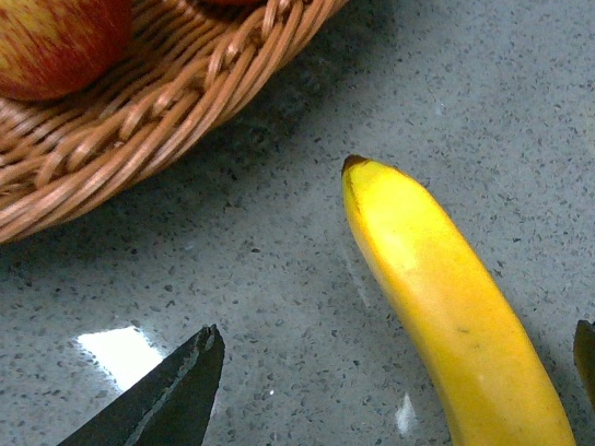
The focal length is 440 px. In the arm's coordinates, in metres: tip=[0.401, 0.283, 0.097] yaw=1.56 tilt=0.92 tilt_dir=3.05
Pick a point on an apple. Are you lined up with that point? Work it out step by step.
Apple: pixel (63, 18)
Spot straight below the gripper: (352, 365)
Error right in the picture: about -0.092 m
Error up in the picture: about 0.088 m
Picture right, in the arm's axes = (cos(yaw), sin(yaw)) = (cos(1.56), sin(1.56)) = (0.011, 1.000)
Picture up, in the arm's axes = (-sin(yaw), cos(yaw)) = (-1.000, 0.011)
Move = error right * picture right + error up * picture up = -0.092 * (0.011, 1.000) + 0.088 * (-1.000, 0.011) = (-0.089, -0.091) m
Target = tip + move = (0.401, 0.283) + (-0.089, -0.091) = (0.312, 0.192) m
Distance to move = sqrt((-0.089)^2 + (-0.091)^2) = 0.127 m
Lined up (within 0.02 m)? 0.127 >= 0.02, so no
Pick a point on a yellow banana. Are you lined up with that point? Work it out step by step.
Yellow banana: pixel (514, 444)
Spot straight below the gripper: (352, 365)
Error right in the picture: about 0.043 m
Error up in the picture: about -0.025 m
Picture right, in the arm's axes = (cos(yaw), sin(yaw)) = (cos(1.56), sin(1.56)) = (0.011, 1.000)
Picture up, in the arm's axes = (-sin(yaw), cos(yaw)) = (-1.000, 0.011)
Move = error right * picture right + error up * picture up = 0.043 * (0.011, 1.000) + (-0.025) * (-1.000, 0.011) = (0.025, 0.043) m
Target = tip + move = (0.401, 0.283) + (0.025, 0.043) = (0.426, 0.326) m
Distance to move = sqrt(0.025^2 + 0.043^2) = 0.050 m
Lined up (within 0.02 m)? 0.050 >= 0.02, so no
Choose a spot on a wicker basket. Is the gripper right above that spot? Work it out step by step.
Wicker basket: pixel (198, 61)
Spot straight below the gripper: (352, 365)
Error right in the picture: about -0.051 m
Error up in the picture: about 0.072 m
Picture right, in the arm's axes = (cos(yaw), sin(yaw)) = (cos(1.56), sin(1.56)) = (0.011, 1.000)
Picture up, in the arm's axes = (-sin(yaw), cos(yaw)) = (-1.000, 0.011)
Move = error right * picture right + error up * picture up = -0.051 * (0.011, 1.000) + 0.072 * (-1.000, 0.011) = (-0.073, -0.050) m
Target = tip + move = (0.401, 0.283) + (-0.073, -0.050) = (0.328, 0.233) m
Distance to move = sqrt((-0.073)^2 + (-0.050)^2) = 0.088 m
Lined up (within 0.02 m)? 0.088 >= 0.02, so no
